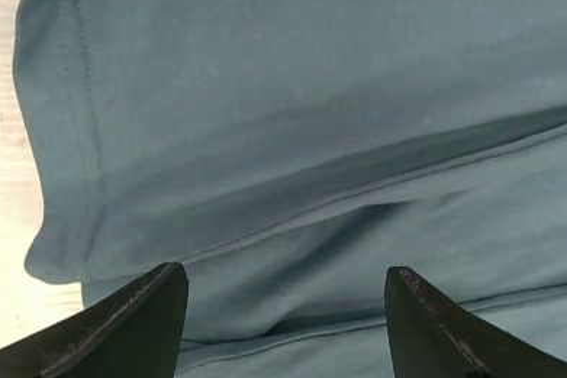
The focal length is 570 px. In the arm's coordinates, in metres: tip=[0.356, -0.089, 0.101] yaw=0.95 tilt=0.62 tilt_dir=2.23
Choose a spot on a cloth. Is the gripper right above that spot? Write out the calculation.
Cloth: pixel (519, 110)
Going straight down, the gripper lands at: (251, 197)
Gap right in the picture: about 0.110 m
Gap up in the picture: about 0.033 m
Picture right, in the arm's axes = (cos(yaw), sin(yaw)) = (cos(0.95), sin(0.95)) = (0.582, 0.813)
Picture up, in the arm's axes = (-sin(yaw), cos(yaw)) = (-0.813, 0.582)
Move = gap right * picture right + gap up * picture up = 0.110 * (0.582, 0.813) + 0.033 * (-0.813, 0.582) = (0.037, 0.109) m
Target = tip + move = (0.356, -0.089) + (0.037, 0.109) = (0.393, 0.020) m
Distance to move = sqrt(0.037^2 + 0.109^2) = 0.115 m
Lined up (within 0.02 m)? 0.115 >= 0.02, so no
